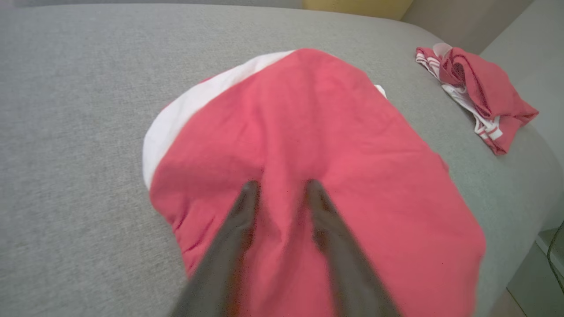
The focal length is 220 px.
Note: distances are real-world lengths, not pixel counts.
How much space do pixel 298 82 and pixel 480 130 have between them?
31.7cm

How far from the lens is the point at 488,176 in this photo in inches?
10.28

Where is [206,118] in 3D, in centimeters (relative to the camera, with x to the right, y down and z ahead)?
(-4.0, -2.6, 11.4)

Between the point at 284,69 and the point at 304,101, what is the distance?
0.080 feet

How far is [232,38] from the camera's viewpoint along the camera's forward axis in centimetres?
24.3

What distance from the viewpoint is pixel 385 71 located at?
29.6cm

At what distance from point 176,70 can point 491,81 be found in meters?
0.425

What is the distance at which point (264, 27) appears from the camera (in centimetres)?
27.5

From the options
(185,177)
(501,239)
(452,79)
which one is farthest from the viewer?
(452,79)

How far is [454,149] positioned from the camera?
0.258m

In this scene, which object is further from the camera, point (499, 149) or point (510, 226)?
point (499, 149)

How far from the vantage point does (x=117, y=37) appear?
0.201 metres

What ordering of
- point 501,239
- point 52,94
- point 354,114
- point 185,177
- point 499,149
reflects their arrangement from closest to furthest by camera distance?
point 185,177
point 354,114
point 52,94
point 501,239
point 499,149

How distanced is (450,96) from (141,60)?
40.8 centimetres

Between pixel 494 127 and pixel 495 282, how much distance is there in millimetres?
206

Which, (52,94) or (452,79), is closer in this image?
(52,94)

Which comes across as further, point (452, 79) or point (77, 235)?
point (452, 79)

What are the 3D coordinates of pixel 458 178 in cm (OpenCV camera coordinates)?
(20.0, 1.2, 23.7)

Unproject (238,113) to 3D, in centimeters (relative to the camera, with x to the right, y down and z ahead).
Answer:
(-2.4, -3.0, 11.9)

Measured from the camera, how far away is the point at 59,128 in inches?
5.51

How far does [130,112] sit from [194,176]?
0.100 m

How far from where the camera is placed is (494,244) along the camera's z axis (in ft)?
0.722

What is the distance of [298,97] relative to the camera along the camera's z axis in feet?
0.403
